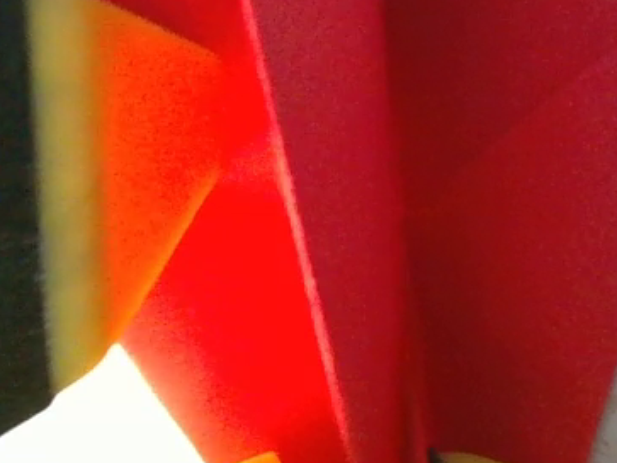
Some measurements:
[INFO] the surface at (378, 433) depth (from camera) (cm): 6.9
[INFO] Distance (the surface at (378, 433), the surface at (526, 68)) (cm): 4.2
[INFO] camera range to the surface at (245, 322) (cm): 8.6
[INFO] depth reading for the surface at (594, 426) (cm): 7.9
[INFO] estimated depth of the surface at (526, 68) (cm): 7.1
[INFO] the surface at (396, 28) z distance from camera (cm): 7.5
[INFO] camera-to-surface at (519, 252) distance (cm): 7.7
[INFO] Distance (the surface at (553, 109), the surface at (396, 28)) (cm): 2.0
